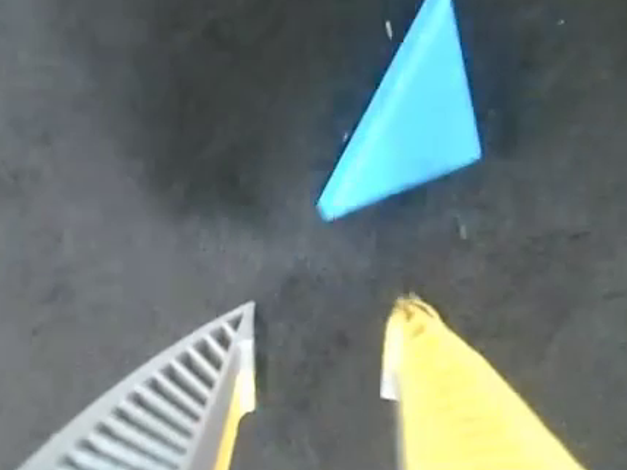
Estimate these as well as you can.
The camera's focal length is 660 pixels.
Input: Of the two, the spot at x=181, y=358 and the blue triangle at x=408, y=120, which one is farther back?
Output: the blue triangle at x=408, y=120
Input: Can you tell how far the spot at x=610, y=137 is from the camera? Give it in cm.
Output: 15.0 centimetres
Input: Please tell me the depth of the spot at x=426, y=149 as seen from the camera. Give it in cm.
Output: 13.6 centimetres
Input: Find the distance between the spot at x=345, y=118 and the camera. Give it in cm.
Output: 13.3 centimetres
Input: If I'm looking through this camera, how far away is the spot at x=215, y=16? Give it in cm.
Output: 11.9 centimetres
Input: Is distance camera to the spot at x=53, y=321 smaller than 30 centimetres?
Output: yes
